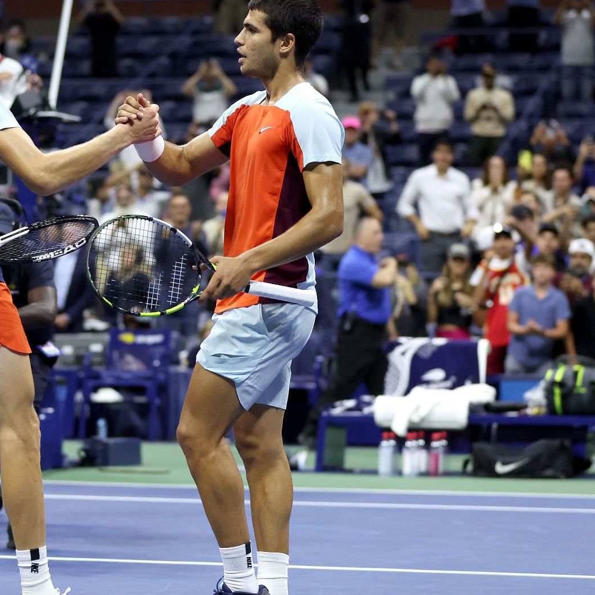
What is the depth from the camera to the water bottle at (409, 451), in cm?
1150.8
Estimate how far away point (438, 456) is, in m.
11.555
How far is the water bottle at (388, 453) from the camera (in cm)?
1156.2
